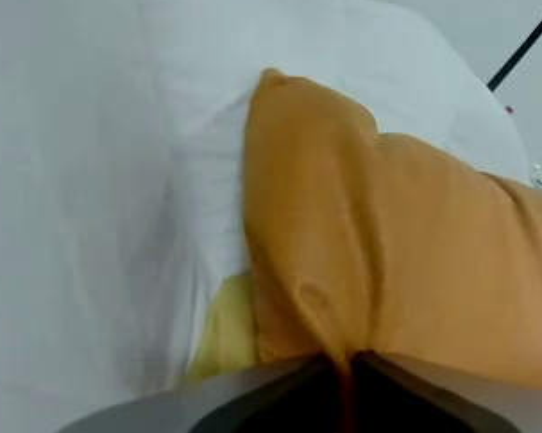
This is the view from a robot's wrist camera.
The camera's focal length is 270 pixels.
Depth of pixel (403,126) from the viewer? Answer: Looks like 29.0 cm.
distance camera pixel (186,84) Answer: Looks like 16.7 cm.
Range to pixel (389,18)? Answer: 29.4 cm, roughly.
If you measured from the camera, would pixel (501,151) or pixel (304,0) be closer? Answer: Should be pixel (304,0).
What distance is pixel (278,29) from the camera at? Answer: Looks like 20.8 cm.
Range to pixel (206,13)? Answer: I'd estimate 17.1 cm.
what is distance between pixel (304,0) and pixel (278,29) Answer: It comes to 6.2 cm.
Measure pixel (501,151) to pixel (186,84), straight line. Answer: Approximately 47.0 cm.
